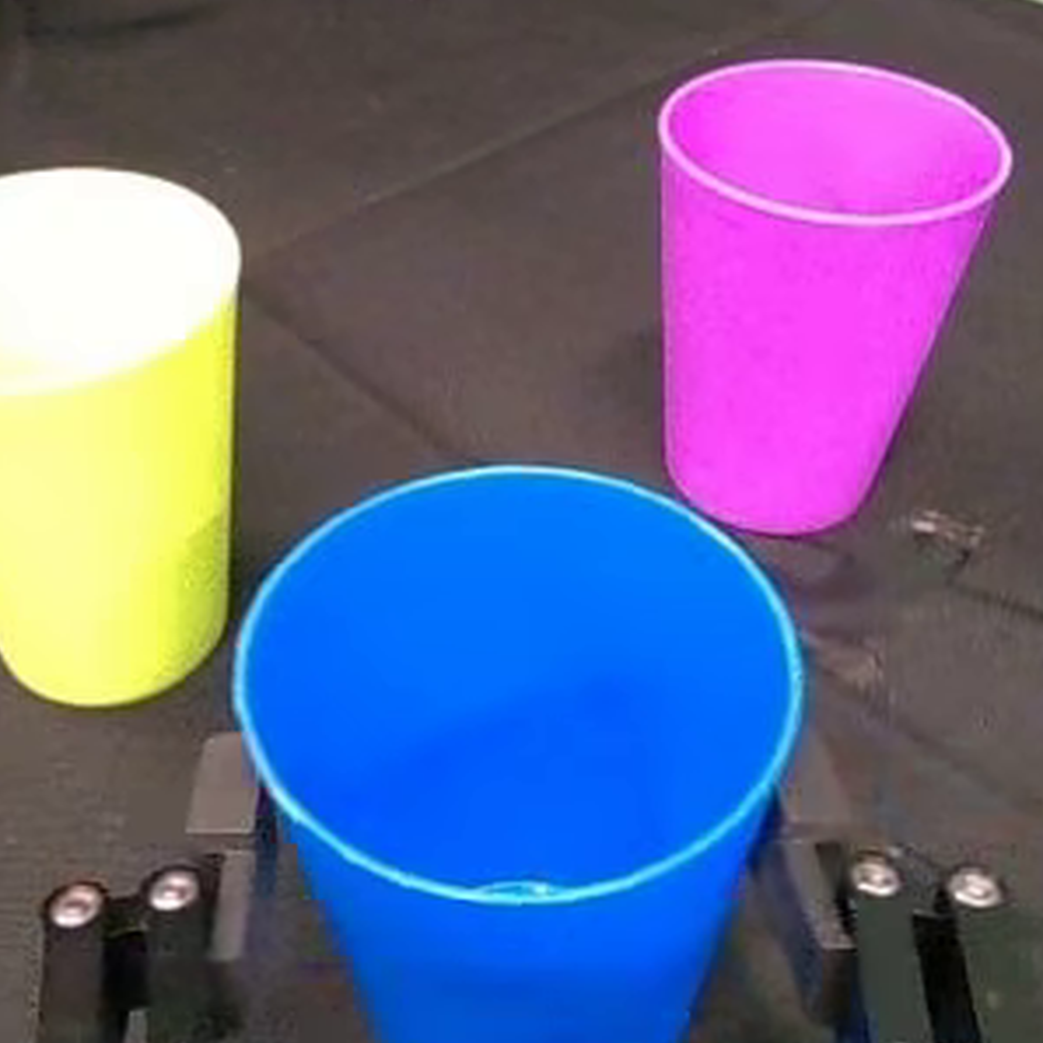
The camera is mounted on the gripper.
Question: In the real world, how wide is the purple cup near (785, 292)?
Answer: 5.2 cm.

Question: Which is farther away in this picture, the blue cup near (523, 684) or the yellow-green cup near (40, 323)?
Answer: The yellow-green cup.

Question: How far apart are the yellow-green cup near (40, 323) and the purple cup near (785, 292) in real space, point to point?
Answer: 13.3 cm.

Question: So how long's the purple cup near (785, 292)?
Answer: 9.5 cm.

